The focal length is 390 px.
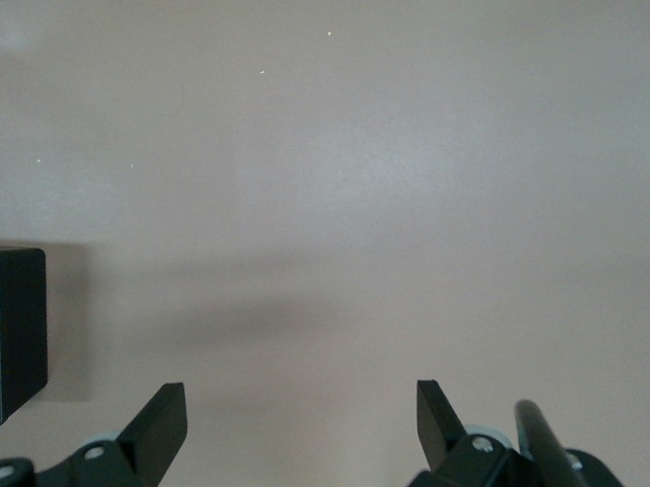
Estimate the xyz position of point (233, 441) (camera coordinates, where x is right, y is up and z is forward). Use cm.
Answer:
(-15.3, -31.9, 63.3)

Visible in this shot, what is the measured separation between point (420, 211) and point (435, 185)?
4.5 centimetres

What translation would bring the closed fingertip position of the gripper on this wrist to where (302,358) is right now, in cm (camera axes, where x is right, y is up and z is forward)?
(-3.0, -12.0, 45.8)

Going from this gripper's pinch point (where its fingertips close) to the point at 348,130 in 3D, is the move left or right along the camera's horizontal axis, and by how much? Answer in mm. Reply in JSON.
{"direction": "right", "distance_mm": 43}

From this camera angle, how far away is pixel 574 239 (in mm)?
612

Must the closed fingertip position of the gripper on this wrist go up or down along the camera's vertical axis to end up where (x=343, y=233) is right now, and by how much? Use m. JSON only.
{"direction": "up", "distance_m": 0.077}

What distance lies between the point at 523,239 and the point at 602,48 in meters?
0.308

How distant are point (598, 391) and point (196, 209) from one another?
0.708m

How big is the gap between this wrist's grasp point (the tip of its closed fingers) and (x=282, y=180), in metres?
0.463

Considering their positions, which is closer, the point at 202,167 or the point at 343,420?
the point at 202,167

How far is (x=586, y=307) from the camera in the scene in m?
0.623

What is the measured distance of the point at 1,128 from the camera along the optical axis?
580 millimetres

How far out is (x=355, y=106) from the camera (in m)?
0.586

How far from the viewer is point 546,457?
0.327 ft

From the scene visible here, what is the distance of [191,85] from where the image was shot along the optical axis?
1.899ft

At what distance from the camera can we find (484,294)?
0.618 meters

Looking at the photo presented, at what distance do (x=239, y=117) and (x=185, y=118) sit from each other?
8.0cm

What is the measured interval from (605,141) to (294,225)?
1.628ft

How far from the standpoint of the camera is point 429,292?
2.021ft

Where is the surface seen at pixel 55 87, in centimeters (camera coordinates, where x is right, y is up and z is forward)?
(-40.3, 23.3, 57.6)

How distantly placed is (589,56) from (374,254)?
0.439 m

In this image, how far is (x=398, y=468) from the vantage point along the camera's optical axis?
25.34 inches

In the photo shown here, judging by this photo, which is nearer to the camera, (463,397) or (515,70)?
(515,70)

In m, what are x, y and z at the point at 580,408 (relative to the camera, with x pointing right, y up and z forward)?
(0.415, -0.269, 0.639)
